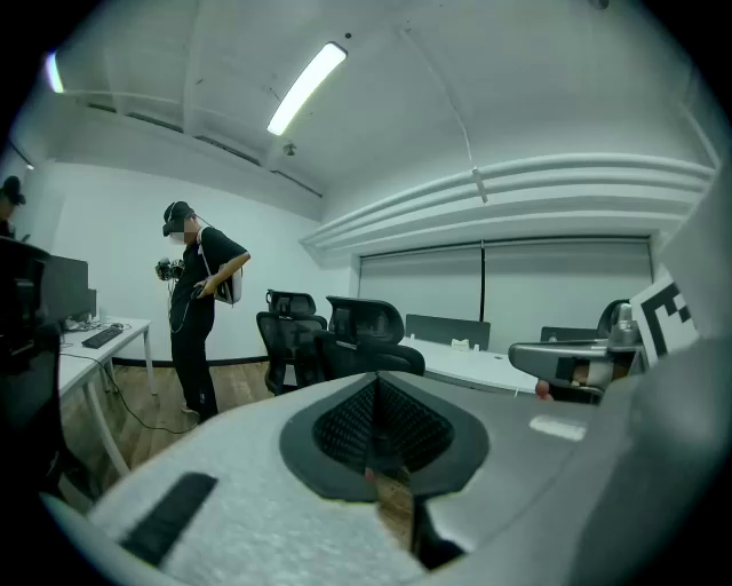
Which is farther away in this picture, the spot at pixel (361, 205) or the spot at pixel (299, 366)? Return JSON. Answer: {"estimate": "spot at pixel (361, 205)"}
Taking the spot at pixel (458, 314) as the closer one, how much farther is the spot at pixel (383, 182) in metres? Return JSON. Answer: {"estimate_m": 0.48}
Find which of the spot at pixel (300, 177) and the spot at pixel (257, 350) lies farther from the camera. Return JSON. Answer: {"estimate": "spot at pixel (300, 177)"}
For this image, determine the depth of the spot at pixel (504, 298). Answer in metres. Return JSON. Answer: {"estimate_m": 1.38}
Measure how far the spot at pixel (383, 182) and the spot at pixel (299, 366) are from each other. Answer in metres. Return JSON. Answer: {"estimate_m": 2.39}
